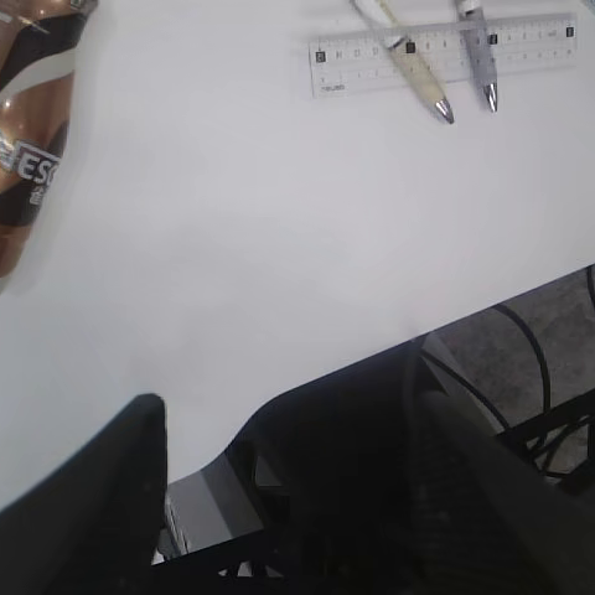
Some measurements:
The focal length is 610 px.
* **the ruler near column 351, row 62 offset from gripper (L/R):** Right 3.4 cm.
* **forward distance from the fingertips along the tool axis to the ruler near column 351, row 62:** 24.1 cm.
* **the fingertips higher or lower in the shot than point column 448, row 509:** Higher.
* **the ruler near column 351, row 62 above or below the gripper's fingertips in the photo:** Above.
